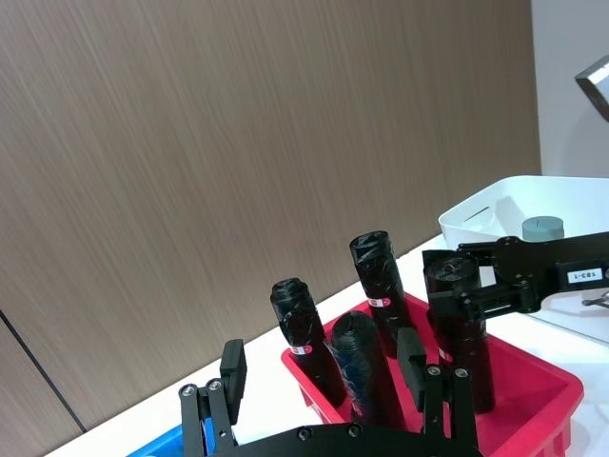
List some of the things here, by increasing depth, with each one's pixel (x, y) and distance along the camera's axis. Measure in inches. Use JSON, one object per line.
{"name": "red plastic bin", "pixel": [536, 399], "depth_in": 13.3}
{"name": "white plastic bin", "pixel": [500, 209], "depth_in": 24.1}

